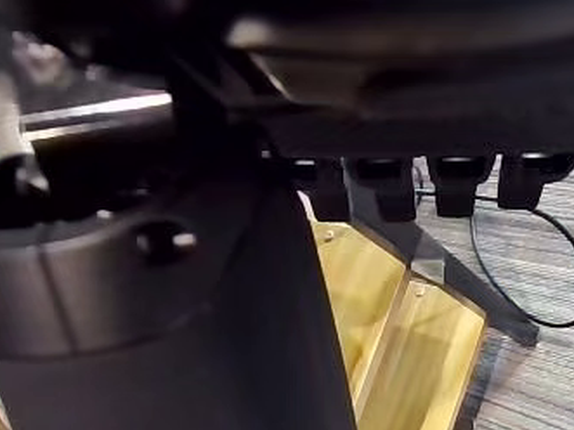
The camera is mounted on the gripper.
1. Depth estimate for the point at [403, 371], please. I need it in cm.
roughly 49.9 centimetres
2. Checking: how far is the point at [451, 59] from my camera right now (cm)?
roughly 4.8 centimetres
3. How far is the point at [252, 359] from the point at [403, 371] (cm)?
roughly 48.8 centimetres
4. What is the Euclidean distance between the point at [540, 373] and the point at [7, 127] (cm)?
roughly 52.8 centimetres
5. Could you figure out which of the point at [410, 205] and the point at [115, 224] is farther away?
the point at [410, 205]
6. Can you tell how far the point at [7, 127] is from the camera (cm)?
roughly 31.1 centimetres
7. How far off is the point at [252, 359] from whoever took this picture (cm)?
roughly 4.8 centimetres
